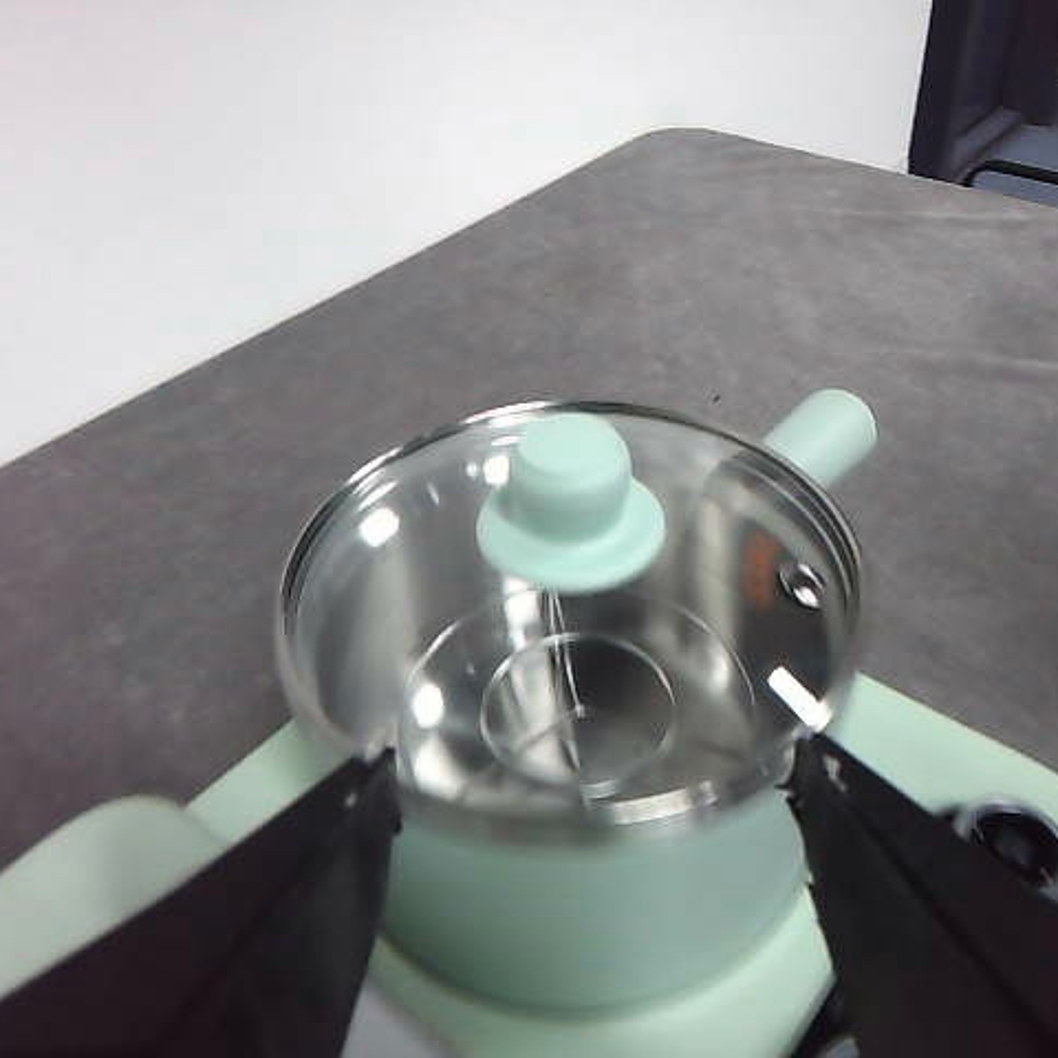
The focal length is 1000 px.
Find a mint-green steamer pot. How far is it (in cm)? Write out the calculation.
Location: (547, 552)
Opposite edges: (570, 405), (597, 1006)
Size in pixels = sqrt((597 - 570)^2 + (1006 - 405)^2) = 602 px
Actual size ≈ 15.8 cm
Depth = focal length * actual size / size in pixels = 1000 * 15.8 / 602 = 26.2 cm
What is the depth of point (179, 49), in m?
0.55
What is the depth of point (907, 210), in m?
0.78
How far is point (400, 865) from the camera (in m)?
0.24
